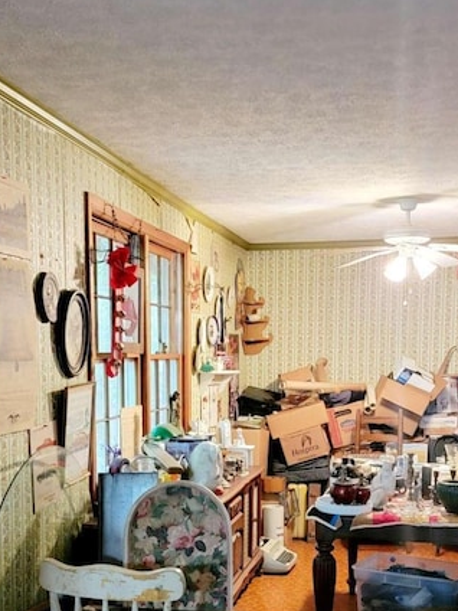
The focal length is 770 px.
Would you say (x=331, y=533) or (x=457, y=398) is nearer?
(x=331, y=533)

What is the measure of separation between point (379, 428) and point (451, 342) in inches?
39.8

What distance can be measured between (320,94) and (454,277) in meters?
4.04

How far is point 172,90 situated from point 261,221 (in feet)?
9.56

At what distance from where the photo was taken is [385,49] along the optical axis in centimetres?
260

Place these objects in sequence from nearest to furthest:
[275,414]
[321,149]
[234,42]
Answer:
[234,42] < [321,149] < [275,414]

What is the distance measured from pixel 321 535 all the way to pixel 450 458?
89 centimetres

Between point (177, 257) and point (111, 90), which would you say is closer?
point (111, 90)

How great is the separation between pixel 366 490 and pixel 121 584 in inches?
71.1

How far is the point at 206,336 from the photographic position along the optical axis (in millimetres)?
5683

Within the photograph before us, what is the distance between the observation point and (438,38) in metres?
2.50

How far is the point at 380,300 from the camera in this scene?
270 inches

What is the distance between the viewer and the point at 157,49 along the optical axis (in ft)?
8.60

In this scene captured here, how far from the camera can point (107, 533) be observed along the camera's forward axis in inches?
128

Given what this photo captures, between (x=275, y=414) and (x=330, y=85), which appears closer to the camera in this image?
(x=330, y=85)

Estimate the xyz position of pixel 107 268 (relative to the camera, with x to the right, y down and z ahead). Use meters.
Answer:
(-0.63, -0.18, 4.07)

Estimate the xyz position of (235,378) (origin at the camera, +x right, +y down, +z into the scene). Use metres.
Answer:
(0.06, 0.63, 6.52)

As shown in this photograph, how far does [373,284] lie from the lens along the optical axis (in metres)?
6.88

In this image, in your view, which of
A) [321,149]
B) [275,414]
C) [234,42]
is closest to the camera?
[234,42]

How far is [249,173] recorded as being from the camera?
14.2ft

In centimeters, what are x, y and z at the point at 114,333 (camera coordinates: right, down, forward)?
(-59, 15, 398)

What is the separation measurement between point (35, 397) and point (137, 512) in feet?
2.41

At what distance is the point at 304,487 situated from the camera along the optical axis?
19.0ft
